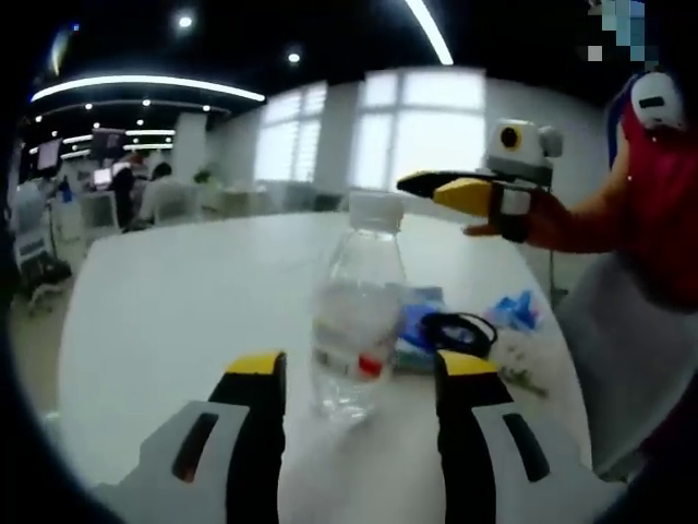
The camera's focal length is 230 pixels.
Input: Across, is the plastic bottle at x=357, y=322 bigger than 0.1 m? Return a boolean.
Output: False
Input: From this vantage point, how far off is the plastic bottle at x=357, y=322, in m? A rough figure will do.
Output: 0.12 m from the camera.
